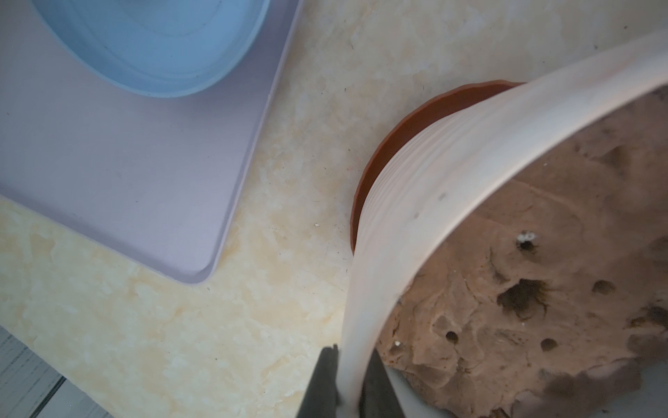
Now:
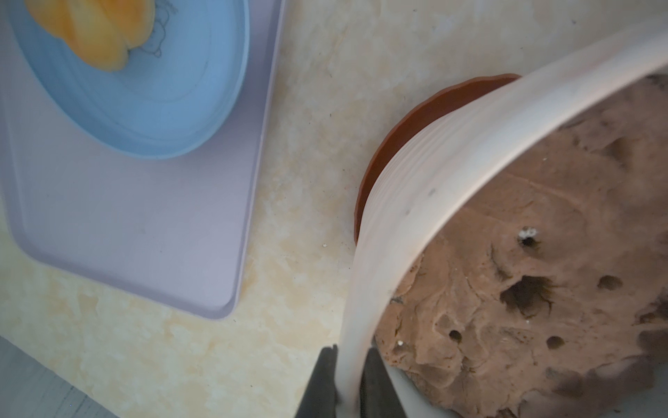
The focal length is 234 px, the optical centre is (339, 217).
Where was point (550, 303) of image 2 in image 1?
[545, 306]
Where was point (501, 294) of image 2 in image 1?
[498, 296]
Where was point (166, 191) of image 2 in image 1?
[153, 136]
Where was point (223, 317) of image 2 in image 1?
[197, 283]
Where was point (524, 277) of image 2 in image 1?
[521, 280]
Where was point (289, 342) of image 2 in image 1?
[263, 319]
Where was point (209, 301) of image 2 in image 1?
[184, 263]
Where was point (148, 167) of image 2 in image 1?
[135, 106]
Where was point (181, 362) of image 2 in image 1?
[142, 324]
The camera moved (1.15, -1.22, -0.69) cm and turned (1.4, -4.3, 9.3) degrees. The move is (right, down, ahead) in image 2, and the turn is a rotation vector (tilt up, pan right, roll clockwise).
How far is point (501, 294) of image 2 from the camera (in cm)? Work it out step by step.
Match in image 1: (498, 296)
Lens distortion: small
With the camera's turn undone = (498, 296) rotated by (-1.4, 4.3, -9.3) degrees = (539, 277)
Disparity in x = 539 - 501 = 38 px
Pixels from centre = 539 - 339 = 200 px
Depth = (focal length × move right - pixels from centre × move ahead) / disparity = (234 × 1.15 - 200 × (-0.69)) / 38 = (269.1 - (-138)) / 38 = 407.1 / 38 = 10.7 cm
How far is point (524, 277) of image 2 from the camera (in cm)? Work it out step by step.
Match in image 1: (521, 280)
Lens distortion: small
With the camera's turn undone = (521, 280) rotated by (-1.4, 4.3, -9.3) degrees = (561, 257)
Disparity in x = 561 - 524 = 37 px
Pixels from centre = 561 - 339 = 222 px
Depth = (focal length × move right - pixels from centre × move ahead) / disparity = (234 × 1.15 - 222 × (-0.69)) / 37 = (269.1 - (-153.18)) / 37 = 422.28 / 37 = 11.4 cm
